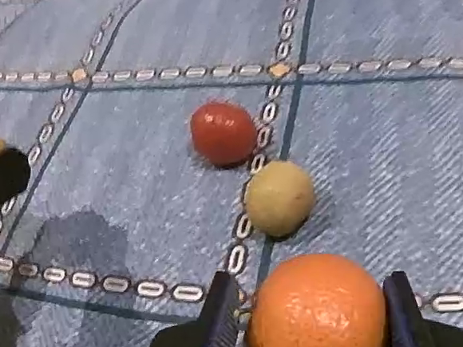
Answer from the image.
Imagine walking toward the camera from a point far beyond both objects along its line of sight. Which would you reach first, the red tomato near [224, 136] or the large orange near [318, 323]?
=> the red tomato
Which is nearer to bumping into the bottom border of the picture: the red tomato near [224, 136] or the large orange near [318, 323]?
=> the large orange
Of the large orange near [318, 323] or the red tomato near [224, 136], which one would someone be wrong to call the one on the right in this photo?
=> the red tomato
